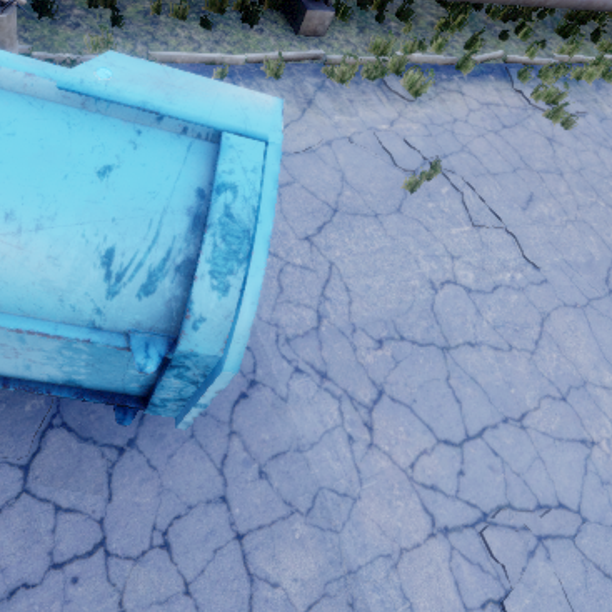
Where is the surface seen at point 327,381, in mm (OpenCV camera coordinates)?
(193, 731, 5758)

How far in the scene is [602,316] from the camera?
789cm

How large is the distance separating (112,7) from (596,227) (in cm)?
831

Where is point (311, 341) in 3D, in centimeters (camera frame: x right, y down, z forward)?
(2, 33, 590)

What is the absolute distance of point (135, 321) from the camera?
9.86 feet

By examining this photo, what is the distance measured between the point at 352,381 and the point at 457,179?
4010mm

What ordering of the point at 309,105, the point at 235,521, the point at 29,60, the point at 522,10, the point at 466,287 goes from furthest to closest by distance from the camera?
the point at 522,10, the point at 309,105, the point at 466,287, the point at 235,521, the point at 29,60

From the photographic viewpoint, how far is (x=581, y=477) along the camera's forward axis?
252 inches

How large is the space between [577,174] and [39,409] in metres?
9.18

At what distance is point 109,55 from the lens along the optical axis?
2.86 metres

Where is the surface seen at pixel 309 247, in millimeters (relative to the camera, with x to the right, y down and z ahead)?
(16, -750, 6511)

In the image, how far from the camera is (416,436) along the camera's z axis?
586 centimetres

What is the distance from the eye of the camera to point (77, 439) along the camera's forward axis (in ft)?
15.0

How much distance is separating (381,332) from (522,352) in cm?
193

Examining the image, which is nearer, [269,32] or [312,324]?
[312,324]

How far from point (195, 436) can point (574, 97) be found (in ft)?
34.2

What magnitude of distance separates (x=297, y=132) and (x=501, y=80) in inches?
208

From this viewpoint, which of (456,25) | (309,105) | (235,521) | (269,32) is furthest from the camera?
(456,25)

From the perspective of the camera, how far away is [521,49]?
1134 centimetres

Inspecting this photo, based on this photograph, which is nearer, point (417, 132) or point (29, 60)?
point (29, 60)

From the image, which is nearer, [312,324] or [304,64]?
[312,324]

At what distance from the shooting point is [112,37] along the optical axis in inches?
258

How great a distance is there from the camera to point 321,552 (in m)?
4.96
